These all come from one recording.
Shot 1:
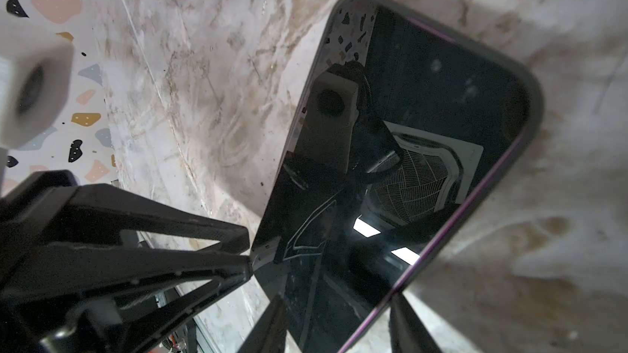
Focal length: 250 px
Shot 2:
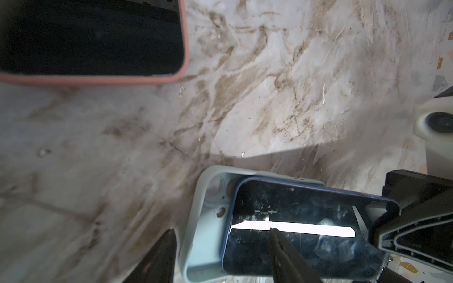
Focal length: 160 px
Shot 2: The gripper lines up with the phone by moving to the right.
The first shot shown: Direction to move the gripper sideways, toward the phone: right.
